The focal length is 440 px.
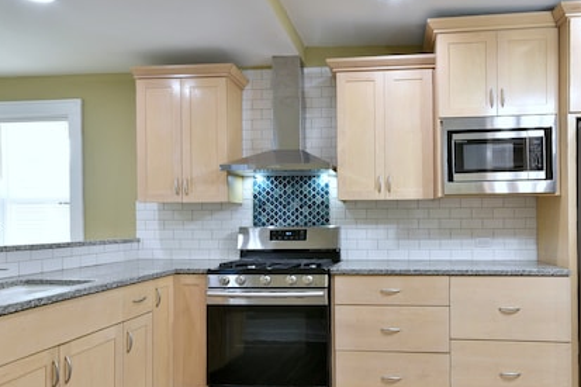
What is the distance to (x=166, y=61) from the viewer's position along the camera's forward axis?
3652 mm

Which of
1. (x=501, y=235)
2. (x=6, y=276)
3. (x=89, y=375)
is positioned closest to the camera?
(x=89, y=375)

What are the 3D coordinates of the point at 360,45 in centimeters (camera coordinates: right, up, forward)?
(55, 111, 340)

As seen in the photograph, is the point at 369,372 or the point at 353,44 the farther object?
the point at 353,44

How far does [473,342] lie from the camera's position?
245 centimetres

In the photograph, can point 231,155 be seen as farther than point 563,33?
Yes

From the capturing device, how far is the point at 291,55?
3362 mm

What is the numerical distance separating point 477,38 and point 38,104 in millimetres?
3531

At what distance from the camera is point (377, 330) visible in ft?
8.56

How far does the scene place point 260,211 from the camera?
3492mm

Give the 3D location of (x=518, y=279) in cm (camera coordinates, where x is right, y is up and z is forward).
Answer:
(135, -51, 242)

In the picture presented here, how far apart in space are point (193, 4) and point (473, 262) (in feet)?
7.85

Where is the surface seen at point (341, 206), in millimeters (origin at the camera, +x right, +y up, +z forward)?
(396, -101, 3346)

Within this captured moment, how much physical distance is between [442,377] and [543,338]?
64cm

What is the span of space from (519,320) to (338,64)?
6.64 feet

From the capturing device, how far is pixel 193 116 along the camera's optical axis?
11.0 feet

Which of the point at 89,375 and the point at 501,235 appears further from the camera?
the point at 501,235

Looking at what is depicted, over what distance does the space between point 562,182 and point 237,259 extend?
232cm

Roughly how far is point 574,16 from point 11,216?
448 centimetres

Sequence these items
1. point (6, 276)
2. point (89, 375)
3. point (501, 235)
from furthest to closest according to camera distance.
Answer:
point (501, 235) > point (6, 276) > point (89, 375)

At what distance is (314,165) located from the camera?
298 centimetres

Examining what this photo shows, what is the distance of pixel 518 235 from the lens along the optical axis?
3.01 meters

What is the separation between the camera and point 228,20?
9.44 ft
